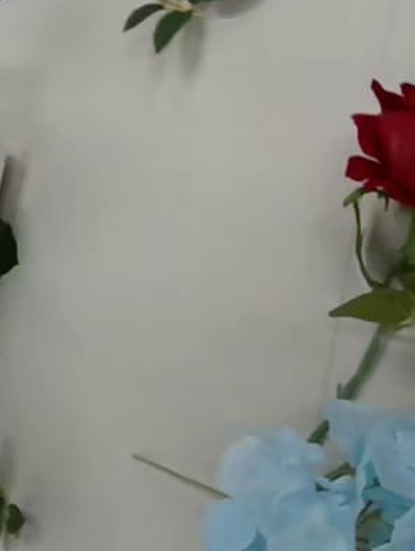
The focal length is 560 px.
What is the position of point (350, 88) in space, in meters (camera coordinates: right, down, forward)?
(0.098, -0.129, 0.391)

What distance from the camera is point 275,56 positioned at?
1.418ft

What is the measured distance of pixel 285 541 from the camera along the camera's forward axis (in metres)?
0.270

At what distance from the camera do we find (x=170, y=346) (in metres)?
0.469

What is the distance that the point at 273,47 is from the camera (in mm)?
435

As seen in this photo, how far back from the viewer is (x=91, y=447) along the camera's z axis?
0.517m

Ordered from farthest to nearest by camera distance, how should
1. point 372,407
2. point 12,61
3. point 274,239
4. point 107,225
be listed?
point 12,61 → point 107,225 → point 274,239 → point 372,407

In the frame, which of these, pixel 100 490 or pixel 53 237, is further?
pixel 53 237

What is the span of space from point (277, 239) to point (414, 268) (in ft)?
0.340

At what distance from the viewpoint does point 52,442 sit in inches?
21.90

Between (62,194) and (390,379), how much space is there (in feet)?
1.267

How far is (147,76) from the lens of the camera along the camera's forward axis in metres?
0.524

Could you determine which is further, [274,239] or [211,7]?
[211,7]

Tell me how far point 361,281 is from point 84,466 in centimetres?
31.4

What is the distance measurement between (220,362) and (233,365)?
0.012 meters

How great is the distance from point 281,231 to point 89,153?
0.252m

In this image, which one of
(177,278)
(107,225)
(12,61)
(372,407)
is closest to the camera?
(372,407)

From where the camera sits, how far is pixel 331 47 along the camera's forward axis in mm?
403

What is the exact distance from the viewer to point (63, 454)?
543 millimetres

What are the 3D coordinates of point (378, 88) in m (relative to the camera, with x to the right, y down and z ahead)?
(0.093, -0.102, 0.311)

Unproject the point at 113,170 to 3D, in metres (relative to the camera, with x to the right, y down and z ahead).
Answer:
(-0.092, -0.103, 0.540)

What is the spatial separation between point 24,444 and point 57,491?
2.78 inches

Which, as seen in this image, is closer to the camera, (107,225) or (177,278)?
(177,278)
